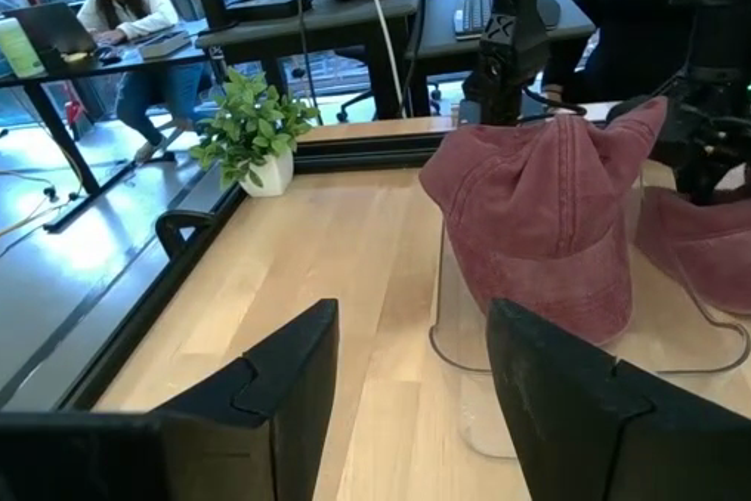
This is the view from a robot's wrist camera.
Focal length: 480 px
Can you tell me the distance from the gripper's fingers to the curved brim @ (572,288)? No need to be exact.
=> 0.27 metres.
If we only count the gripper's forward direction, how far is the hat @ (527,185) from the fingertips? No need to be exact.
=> 0.20 metres.
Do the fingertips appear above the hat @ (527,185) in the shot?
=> No.
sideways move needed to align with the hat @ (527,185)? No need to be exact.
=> 0.09 metres to the right.
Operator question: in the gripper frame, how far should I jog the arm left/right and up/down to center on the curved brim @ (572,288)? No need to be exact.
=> 0.13 metres to the right and 0.09 metres down.
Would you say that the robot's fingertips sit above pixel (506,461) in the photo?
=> Yes.
